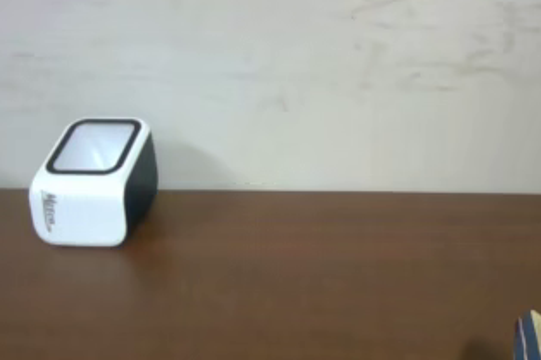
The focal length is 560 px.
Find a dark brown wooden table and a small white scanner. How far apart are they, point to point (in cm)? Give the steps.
Dark brown wooden table: pixel (302, 343), depth: about 39.7 cm
Small white scanner: pixel (95, 180), depth: about 50.3 cm
Difference across the image: about 23.2 cm
Depth difference = 50.3 - 39.7 = 10.6 cm
Straight-line distance = sqrt(difference across the image^2 + depth difference^2) = sqrt(23.2^2 + 10.6^2) = 25.5 cm
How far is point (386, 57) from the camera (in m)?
0.572
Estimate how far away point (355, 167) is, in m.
0.629
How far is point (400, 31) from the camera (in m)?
0.559
